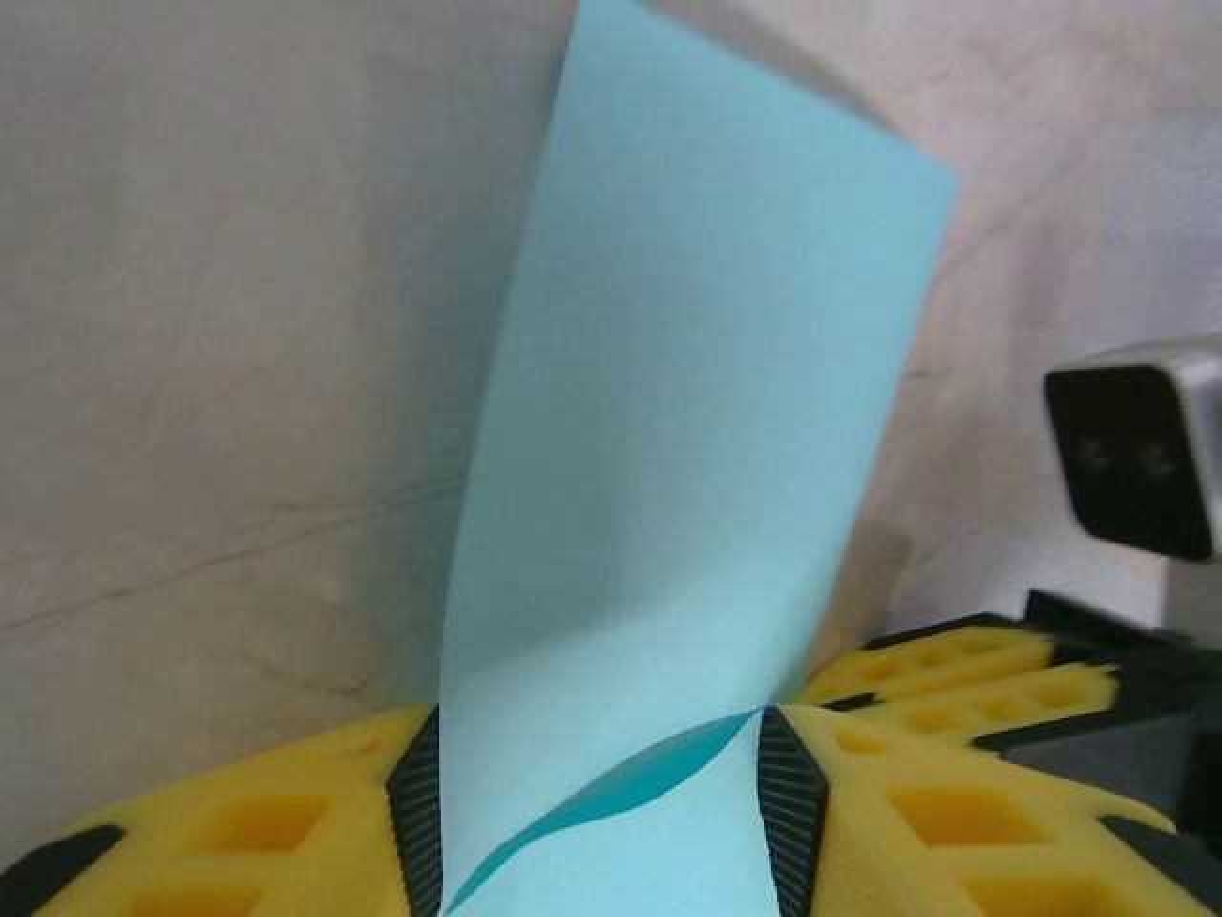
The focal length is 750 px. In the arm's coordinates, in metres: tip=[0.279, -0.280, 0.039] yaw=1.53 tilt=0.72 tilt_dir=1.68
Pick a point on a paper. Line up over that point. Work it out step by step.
Paper: at (732, 239)
Spot straight below the gripper: (501, 662)
Gap right in the picture ~ 0.044 m
Gap up in the picture ~ 0.057 m
Picture right, in the arm's axes = (cos(yaw), sin(yaw)) = (cos(1.53), sin(1.53)) = (0.041, 0.999)
Picture up, in the arm's axes = (-sin(yaw), cos(yaw)) = (-0.999, 0.041)
Move = gap right * picture right + gap up * picture up = 0.044 * (0.041, 0.999) + 0.057 * (-0.999, 0.041) = (-0.055, 0.046) m
Goal = tip + move = (0.279, -0.280) + (-0.055, 0.046) = (0.224, -0.234) m
Distance to move = sqrt((-0.055)**2 + 0.046**2) = 0.072 m
Lined up to begin with (within 0.02 m)? 0.072 >= 0.02, so no
